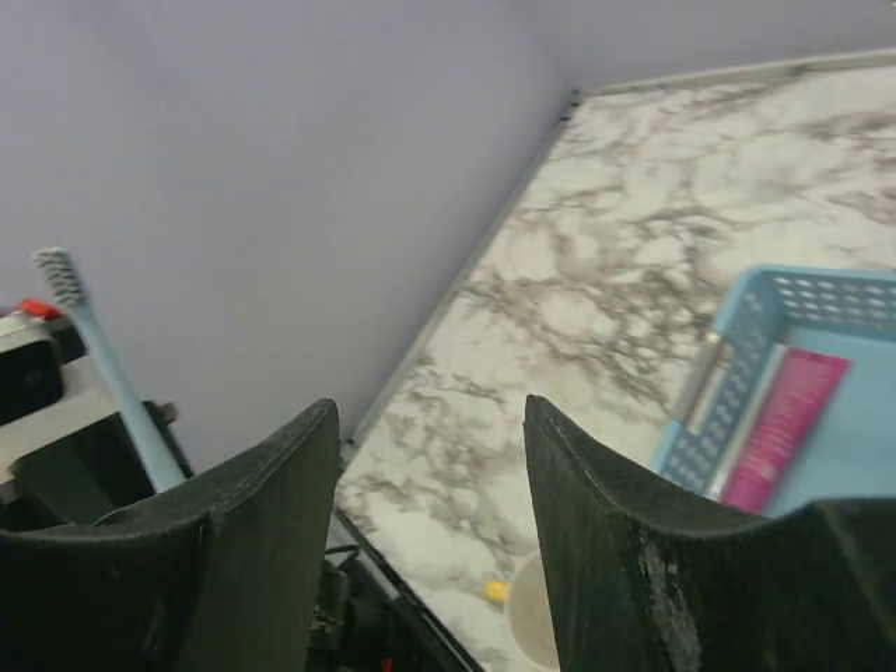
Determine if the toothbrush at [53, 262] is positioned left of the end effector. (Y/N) Y
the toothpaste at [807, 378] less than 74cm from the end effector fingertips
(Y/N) Y
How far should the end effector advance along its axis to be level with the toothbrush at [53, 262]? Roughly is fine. 7cm
